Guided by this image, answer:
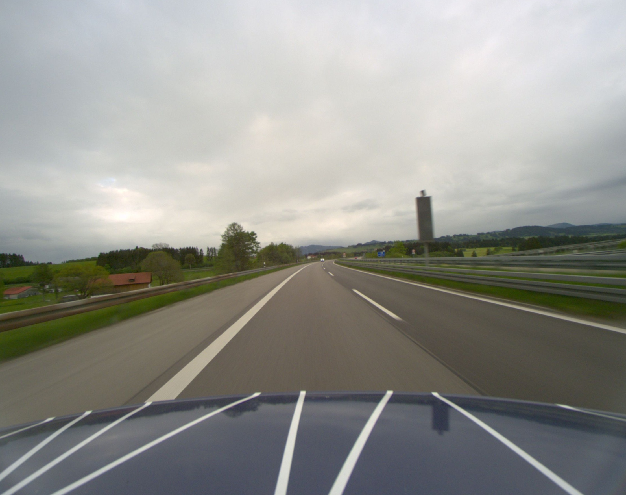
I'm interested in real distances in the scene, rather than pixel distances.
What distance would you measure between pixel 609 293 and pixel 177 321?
11343 millimetres

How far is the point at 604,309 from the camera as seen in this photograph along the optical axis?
20.3ft

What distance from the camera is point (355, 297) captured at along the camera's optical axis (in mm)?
10689

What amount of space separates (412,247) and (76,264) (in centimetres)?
9860

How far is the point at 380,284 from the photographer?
15911mm

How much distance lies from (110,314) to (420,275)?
15.3 metres

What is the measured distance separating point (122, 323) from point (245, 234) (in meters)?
34.6

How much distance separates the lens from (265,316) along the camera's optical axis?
7444 millimetres

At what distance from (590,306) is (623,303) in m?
0.68

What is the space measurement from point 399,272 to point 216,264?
94.5ft

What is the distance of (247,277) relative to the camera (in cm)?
2173

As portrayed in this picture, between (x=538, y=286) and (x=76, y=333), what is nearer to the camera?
(x=76, y=333)

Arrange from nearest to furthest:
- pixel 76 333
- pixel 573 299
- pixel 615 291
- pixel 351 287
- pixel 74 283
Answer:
1. pixel 76 333
2. pixel 615 291
3. pixel 573 299
4. pixel 351 287
5. pixel 74 283

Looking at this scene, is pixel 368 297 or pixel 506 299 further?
pixel 368 297

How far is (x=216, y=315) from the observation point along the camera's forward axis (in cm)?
778

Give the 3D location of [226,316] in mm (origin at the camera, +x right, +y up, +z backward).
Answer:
(-2631, -2092, -7589)

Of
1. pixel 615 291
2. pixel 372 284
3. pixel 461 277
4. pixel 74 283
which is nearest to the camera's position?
pixel 615 291

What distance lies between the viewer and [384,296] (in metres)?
11.1

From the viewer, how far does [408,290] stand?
13153mm

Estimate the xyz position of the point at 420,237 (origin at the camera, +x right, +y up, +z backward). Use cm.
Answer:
(748, 66, -1844)

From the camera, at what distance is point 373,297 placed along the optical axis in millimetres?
10754

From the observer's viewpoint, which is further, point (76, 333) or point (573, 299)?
point (573, 299)

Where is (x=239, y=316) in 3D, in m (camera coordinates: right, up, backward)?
(-2.24, -2.09, -7.56)
